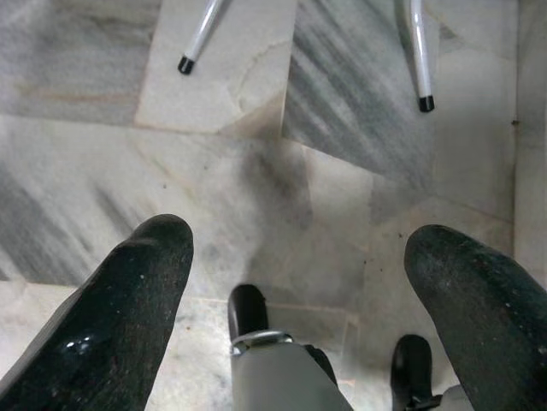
**The surface at (x=355, y=237) farther than the surface at (x=455, y=290) by?**
23.0 inches

**What's the depth to the surface at (x=381, y=36)?**
28.9 inches

**What's the camera's distance to the surface at (x=357, y=258)?**
25.8 inches

**Next, the distance between the surface at (x=355, y=237) and the surface at (x=455, y=290).**
23.4 inches

